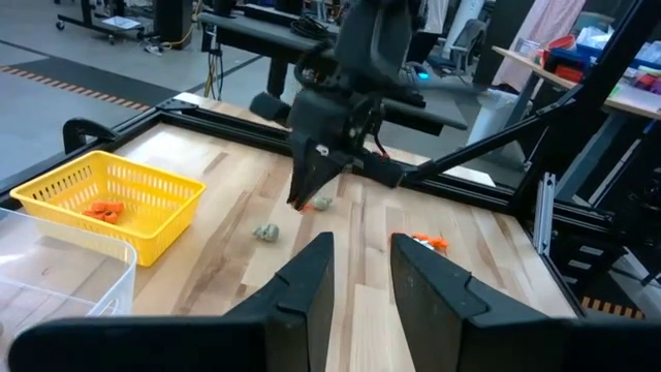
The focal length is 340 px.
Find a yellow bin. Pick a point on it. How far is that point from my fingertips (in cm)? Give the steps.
Where the fingertips would meet: pixel (364, 247), depth ≈ 11.0 cm
Yellow bin: pixel (159, 195), depth ≈ 42.4 cm
Ahead = object depth − fingertip depth = 42.4 − 11.0 = 31.4 cm
Right of the fingertips ≈ -23.2 cm
Down from the fingertips ≈ -1.1 cm
Distance = √(ahead² + right² + down²) = √(31.4² + (-23.2)² + (-1.1)²) = 39.1 cm
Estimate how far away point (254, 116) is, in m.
0.74
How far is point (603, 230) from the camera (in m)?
0.67
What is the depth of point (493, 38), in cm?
436.6
